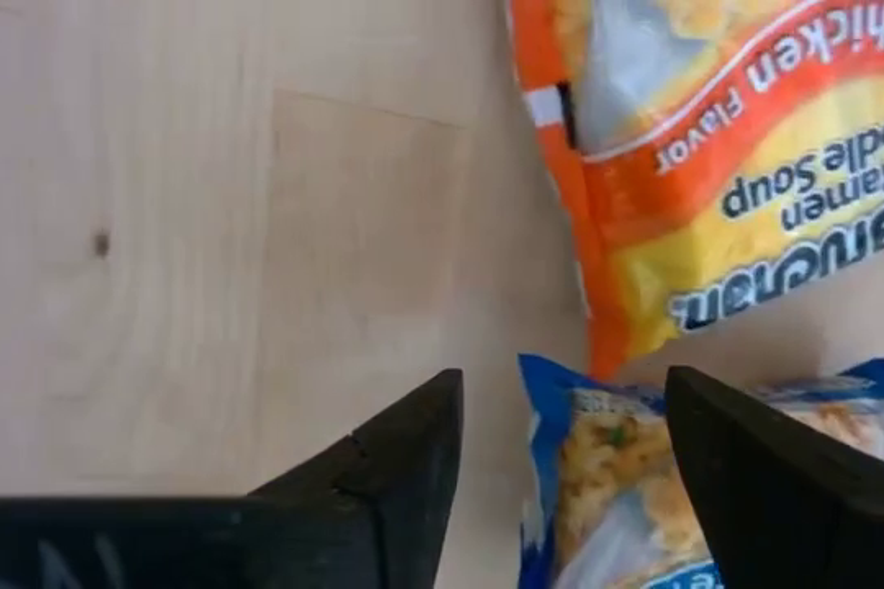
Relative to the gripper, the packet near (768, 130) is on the right.
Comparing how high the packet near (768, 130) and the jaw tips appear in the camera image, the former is higher.
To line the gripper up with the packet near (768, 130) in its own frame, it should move 2 in to the right and 2 in up.
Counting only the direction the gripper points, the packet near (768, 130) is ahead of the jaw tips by 1 in.
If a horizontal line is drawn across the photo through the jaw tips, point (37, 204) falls above it.
